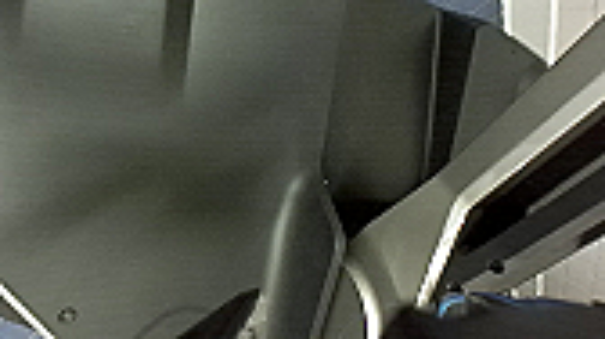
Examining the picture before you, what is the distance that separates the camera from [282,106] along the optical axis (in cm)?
25.6

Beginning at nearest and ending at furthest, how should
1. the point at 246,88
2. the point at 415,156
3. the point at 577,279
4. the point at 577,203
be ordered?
the point at 577,203 → the point at 246,88 → the point at 415,156 → the point at 577,279

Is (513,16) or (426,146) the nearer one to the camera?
(426,146)

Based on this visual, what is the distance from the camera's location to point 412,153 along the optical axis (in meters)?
0.393

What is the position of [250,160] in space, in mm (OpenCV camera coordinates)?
(-37, -14, 251)

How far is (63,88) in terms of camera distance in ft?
0.589

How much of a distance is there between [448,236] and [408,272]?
3.8 cm

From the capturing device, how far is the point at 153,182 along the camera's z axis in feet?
0.708

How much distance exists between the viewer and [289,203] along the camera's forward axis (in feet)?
0.897

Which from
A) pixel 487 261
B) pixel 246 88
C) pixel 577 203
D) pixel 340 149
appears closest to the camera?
pixel 577 203

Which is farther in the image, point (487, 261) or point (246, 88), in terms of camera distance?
point (246, 88)

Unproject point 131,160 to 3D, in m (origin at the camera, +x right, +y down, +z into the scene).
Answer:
(-0.107, -0.012, 0.206)

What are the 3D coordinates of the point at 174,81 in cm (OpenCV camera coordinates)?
(-8.0, -6.3, 21.0)

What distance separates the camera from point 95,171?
19.6 centimetres

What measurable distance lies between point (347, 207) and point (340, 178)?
0.111ft

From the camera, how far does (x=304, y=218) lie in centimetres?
27.2

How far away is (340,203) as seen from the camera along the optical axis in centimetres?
34.4

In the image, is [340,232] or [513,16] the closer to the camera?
[340,232]

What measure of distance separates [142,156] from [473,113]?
368 mm

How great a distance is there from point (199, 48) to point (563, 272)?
1470 millimetres

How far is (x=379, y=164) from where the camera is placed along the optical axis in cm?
36.8

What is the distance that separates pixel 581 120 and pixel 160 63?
0.243 metres

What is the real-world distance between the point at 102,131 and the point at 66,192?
0.042 meters
